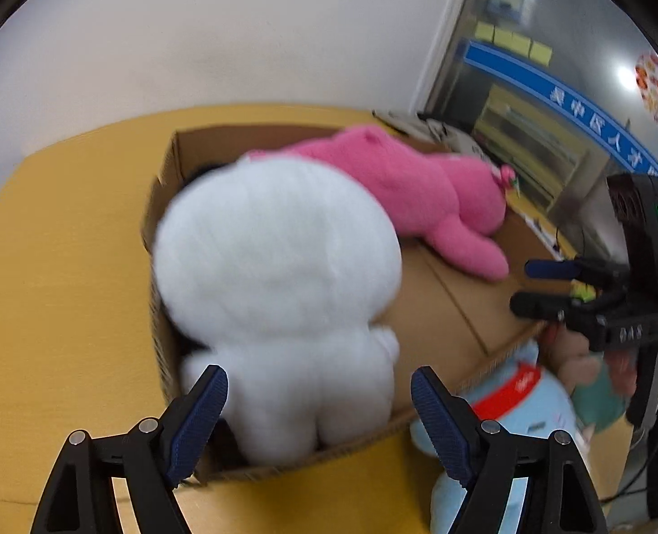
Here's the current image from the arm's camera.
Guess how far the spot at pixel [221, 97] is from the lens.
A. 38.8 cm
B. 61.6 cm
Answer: B
